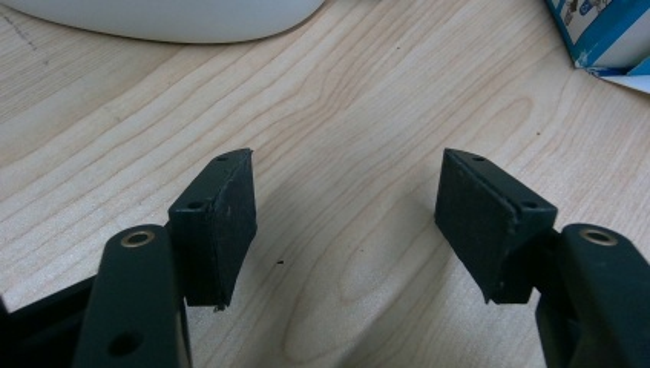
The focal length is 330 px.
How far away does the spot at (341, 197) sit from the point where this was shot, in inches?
about 4.4 in
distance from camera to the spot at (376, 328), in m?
about 0.093 m
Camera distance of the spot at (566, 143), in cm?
about 12.1 cm
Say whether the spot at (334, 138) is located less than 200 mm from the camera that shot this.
yes
